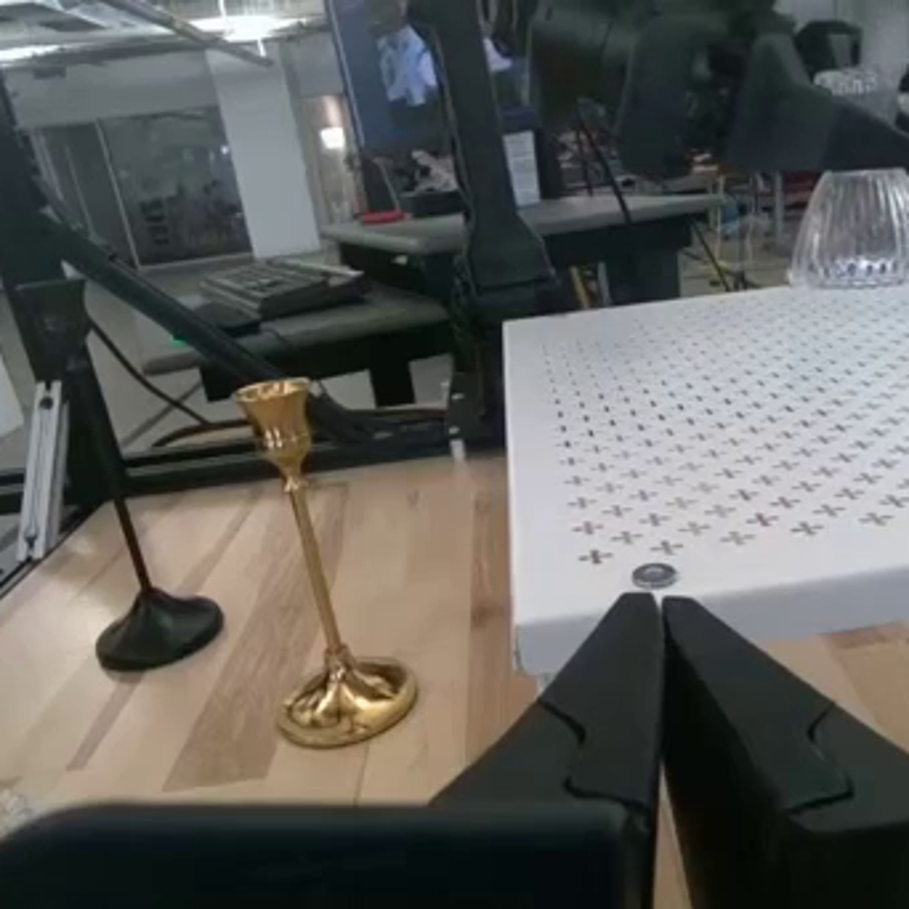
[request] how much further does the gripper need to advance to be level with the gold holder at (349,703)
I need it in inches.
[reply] 10.0
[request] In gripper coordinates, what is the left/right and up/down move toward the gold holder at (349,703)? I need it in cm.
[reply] left by 12.2; down by 18.6
